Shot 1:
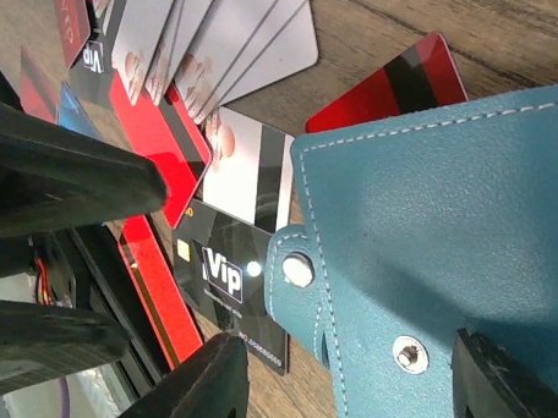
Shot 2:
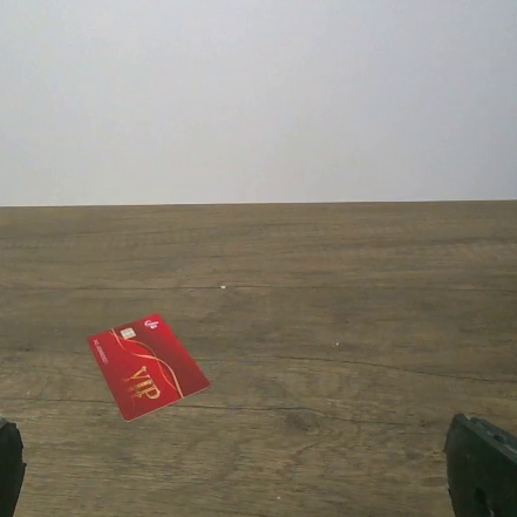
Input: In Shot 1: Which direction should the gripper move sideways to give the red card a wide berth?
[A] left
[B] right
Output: A
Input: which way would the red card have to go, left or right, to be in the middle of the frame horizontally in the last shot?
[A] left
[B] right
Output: B
